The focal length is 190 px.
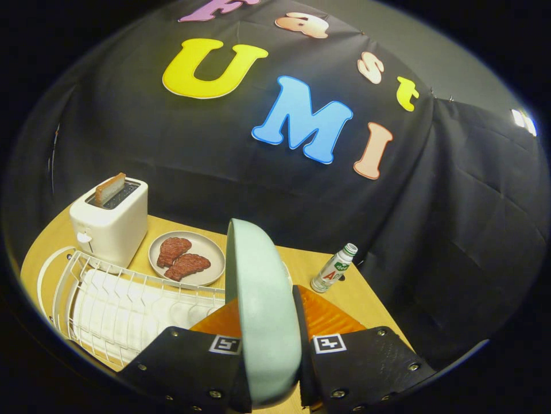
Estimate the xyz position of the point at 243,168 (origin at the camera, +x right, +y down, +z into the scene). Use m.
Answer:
(-0.112, -0.157, 0.643)

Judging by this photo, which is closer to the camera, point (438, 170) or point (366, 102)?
point (366, 102)

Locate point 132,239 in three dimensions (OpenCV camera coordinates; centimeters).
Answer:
(-34.5, 8.4, 34.8)

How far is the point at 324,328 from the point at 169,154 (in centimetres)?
65.8

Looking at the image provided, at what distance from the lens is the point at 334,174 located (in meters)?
0.76

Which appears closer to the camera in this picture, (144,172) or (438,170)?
(144,172)

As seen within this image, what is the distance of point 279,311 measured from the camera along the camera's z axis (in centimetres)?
7.4

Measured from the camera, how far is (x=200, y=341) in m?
0.06

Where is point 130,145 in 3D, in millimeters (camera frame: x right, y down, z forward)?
(-496, -246, 465)

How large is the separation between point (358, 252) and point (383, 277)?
0.772 feet

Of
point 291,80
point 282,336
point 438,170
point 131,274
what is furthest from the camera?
point 438,170

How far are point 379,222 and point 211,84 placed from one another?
108.7 centimetres

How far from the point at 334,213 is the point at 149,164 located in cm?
80.6

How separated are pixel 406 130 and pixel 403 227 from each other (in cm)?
60.8

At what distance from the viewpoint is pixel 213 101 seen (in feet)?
1.65

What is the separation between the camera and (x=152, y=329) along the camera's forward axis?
21.3 centimetres

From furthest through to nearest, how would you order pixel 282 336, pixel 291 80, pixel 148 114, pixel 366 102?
pixel 366 102
pixel 291 80
pixel 148 114
pixel 282 336

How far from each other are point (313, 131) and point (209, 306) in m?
0.71

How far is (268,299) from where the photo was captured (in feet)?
0.26

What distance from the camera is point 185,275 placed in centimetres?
38.0

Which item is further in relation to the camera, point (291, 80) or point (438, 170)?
point (438, 170)

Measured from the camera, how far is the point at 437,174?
702 millimetres

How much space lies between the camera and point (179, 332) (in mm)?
60
